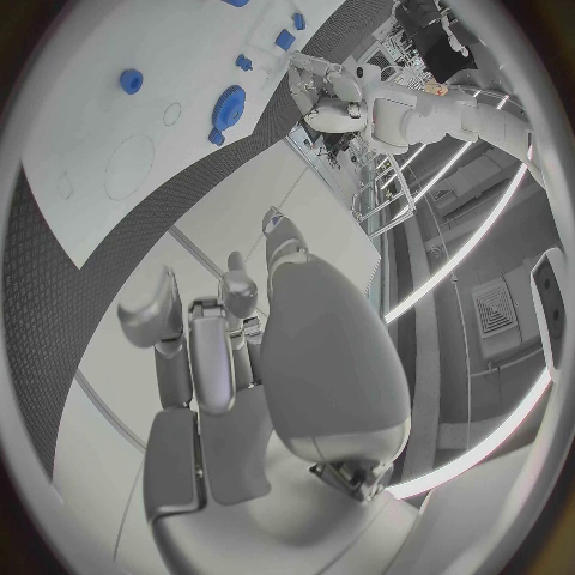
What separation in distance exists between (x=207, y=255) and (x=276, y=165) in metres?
0.757

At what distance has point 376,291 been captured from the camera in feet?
8.226

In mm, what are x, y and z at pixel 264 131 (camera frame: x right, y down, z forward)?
(-58, -392, 415)

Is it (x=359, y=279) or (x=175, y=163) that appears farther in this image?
(x=359, y=279)

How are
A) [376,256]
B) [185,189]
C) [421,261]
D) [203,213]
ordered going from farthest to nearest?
1. [421,261]
2. [376,256]
3. [203,213]
4. [185,189]

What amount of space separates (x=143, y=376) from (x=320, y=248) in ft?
4.591

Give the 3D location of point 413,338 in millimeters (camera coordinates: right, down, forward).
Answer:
(1990, 617, 1946)

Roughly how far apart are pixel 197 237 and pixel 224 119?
2.569 feet

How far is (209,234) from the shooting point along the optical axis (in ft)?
2.952

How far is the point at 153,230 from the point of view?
254mm

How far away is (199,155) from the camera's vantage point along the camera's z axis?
0.232 metres

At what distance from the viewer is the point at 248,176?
1.047 meters

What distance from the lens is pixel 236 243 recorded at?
3.327ft

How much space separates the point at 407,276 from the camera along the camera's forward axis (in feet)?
7.850

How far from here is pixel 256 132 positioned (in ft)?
1.238

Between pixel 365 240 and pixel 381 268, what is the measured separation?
5.399 feet

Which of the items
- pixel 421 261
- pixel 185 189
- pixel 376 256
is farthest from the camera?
pixel 421 261

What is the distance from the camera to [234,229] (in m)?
1.010

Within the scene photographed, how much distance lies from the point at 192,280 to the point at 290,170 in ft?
3.197

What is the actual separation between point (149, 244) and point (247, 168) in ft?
3.246

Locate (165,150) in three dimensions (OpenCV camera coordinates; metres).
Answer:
(-0.154, -0.145, 0.150)

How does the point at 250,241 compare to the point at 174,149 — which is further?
the point at 250,241

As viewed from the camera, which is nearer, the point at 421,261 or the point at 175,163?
the point at 175,163
